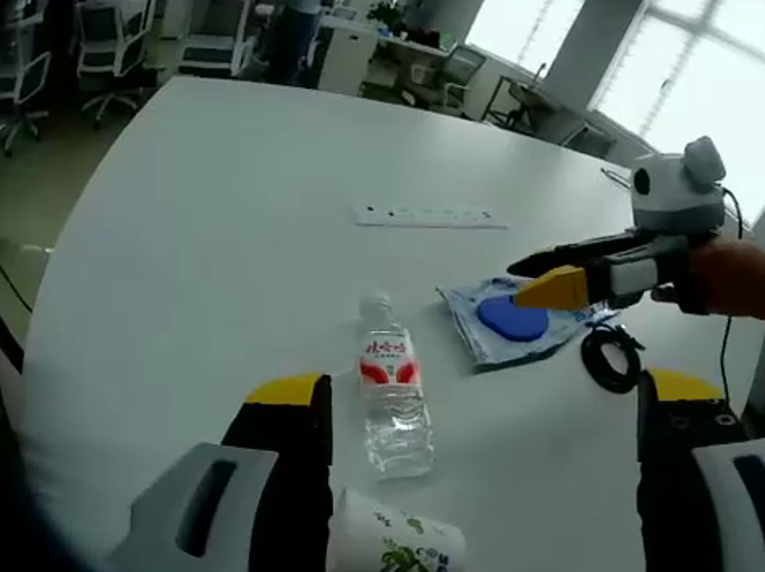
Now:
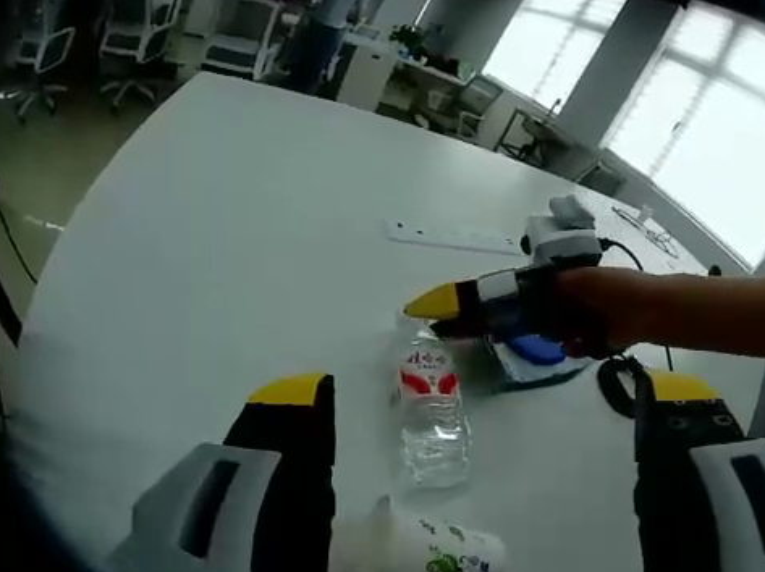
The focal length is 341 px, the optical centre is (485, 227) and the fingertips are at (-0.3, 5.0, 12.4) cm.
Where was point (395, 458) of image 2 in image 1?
[359, 448]
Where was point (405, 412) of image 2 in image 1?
[367, 403]
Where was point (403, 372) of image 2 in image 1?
[362, 363]
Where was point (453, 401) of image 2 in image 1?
[412, 390]
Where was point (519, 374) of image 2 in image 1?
[493, 354]
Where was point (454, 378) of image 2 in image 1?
[412, 366]
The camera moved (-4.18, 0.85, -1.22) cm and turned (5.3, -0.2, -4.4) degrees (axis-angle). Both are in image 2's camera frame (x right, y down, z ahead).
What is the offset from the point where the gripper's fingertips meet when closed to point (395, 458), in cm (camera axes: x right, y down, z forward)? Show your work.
In image 1: (359, 448)
Lens distortion: too large to triangulate
Depth by eye ≈ 22.0 cm
Right of the camera ≈ -7.2 cm
Down from the camera ≈ 18.5 cm
From the fingertips = (right, down, depth) − fingertips = (-7.2, 18.5, 22.0) − (-0.3, 5.0, 12.4) = (-6.9, 13.5, 9.6) cm
Is that point where the fingertips would close? no
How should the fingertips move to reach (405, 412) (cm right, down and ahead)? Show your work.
In image 1: (367, 403)
Lens distortion: too large to triangulate
Depth by eye ≈ 22.5 cm
Right of the camera ≈ -6.1 cm
Down from the camera ≈ 14.0 cm
From the fingertips = (right, down, depth) − fingertips = (-6.1, 14.0, 22.5) − (-0.3, 5.0, 12.4) = (-5.8, 9.0, 10.1) cm
Is that point where the fingertips would close? no
